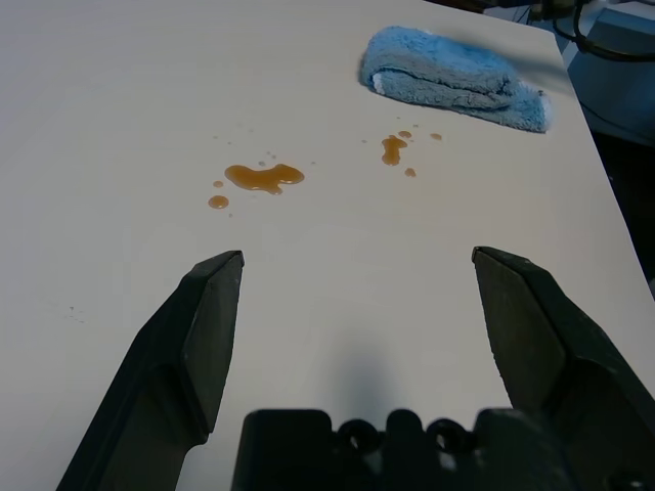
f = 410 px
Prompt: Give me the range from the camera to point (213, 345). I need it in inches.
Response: Depth: 3.9 in.

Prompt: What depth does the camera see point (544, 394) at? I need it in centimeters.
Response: About 8.3 cm from the camera.

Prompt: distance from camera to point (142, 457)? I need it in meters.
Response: The camera is 0.071 m from point (142, 457).

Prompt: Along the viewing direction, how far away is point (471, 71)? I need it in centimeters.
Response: About 38.4 cm.

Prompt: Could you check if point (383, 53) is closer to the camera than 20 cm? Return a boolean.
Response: false

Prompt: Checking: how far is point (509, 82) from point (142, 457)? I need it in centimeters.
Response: About 42.4 cm.

